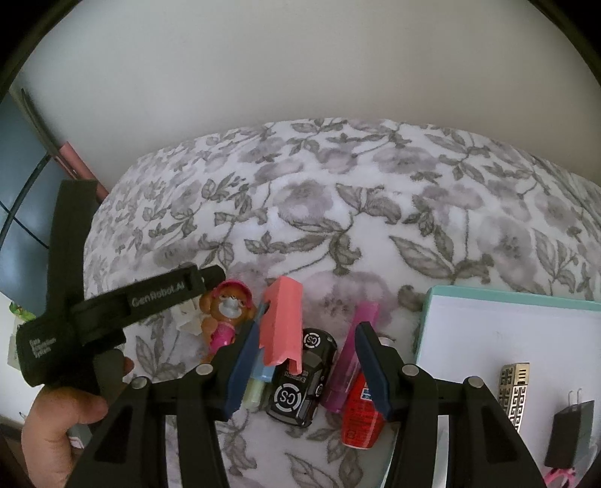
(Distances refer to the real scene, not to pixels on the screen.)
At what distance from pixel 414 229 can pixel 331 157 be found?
0.474 ft

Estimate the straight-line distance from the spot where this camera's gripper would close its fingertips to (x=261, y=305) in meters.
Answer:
0.052

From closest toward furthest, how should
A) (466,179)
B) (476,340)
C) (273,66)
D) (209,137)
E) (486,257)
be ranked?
(476,340)
(486,257)
(466,179)
(273,66)
(209,137)

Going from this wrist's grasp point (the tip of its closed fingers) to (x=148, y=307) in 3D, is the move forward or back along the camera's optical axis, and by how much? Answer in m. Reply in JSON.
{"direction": "back", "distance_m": 0.029}

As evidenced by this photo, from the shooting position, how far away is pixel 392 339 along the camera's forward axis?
152 mm

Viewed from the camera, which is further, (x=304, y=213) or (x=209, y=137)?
(x=209, y=137)

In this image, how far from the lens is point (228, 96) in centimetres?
36.5

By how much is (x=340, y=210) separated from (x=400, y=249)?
0.224 feet

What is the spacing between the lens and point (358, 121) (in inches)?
11.76

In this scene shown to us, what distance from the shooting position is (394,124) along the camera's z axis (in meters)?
0.275

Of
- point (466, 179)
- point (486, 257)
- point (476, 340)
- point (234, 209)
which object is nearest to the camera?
point (476, 340)

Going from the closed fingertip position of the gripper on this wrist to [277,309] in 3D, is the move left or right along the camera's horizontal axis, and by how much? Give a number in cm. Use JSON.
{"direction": "left", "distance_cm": 1.9}

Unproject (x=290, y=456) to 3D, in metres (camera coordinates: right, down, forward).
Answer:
(-0.010, 0.142, 0.127)

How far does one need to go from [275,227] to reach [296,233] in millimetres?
25

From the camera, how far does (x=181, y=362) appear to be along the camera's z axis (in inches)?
7.31

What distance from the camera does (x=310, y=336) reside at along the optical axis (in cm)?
15.6

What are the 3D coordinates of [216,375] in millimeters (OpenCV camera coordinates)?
(-31, 39, 71)

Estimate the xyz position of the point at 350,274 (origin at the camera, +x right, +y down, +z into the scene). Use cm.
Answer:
(3.7, 0.8, 18.6)

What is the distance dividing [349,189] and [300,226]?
59 mm

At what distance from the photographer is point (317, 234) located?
0.215m

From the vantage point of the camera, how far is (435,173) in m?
0.212

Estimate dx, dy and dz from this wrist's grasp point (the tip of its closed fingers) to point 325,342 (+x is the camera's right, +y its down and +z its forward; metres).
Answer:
(0.013, 0.017, 0.023)

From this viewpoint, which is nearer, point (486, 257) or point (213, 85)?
point (486, 257)

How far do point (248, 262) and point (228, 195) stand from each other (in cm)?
12.1

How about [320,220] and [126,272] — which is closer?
[320,220]

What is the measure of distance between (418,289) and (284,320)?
104 millimetres

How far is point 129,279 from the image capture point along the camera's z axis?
26.5 cm
